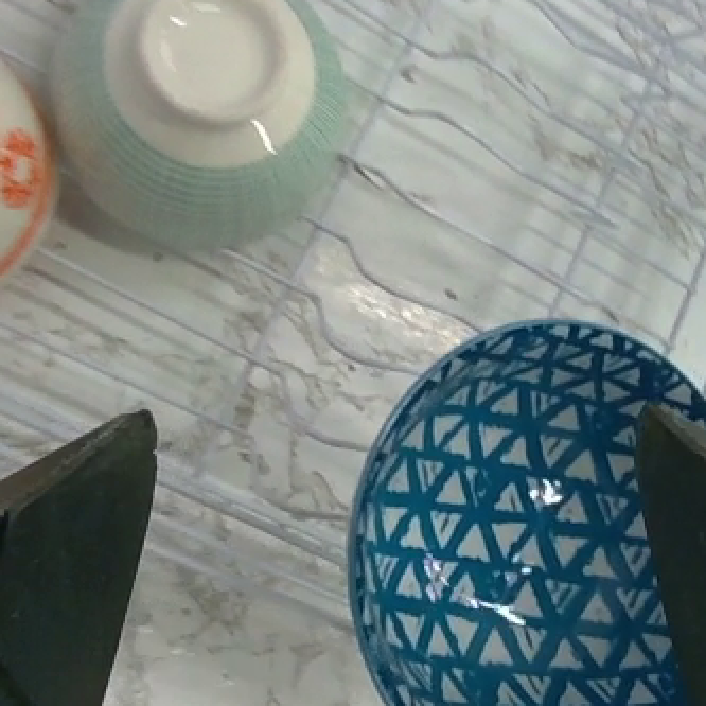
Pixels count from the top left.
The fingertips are 8.1 in off the counter.
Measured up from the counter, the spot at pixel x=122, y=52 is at 3.1 in.
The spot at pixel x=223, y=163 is 2.7 in above the counter.
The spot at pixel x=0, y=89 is 2.1 in above the counter.
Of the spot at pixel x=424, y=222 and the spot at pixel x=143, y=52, the spot at pixel x=424, y=222 is lower.
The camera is 13.7 in above the counter.
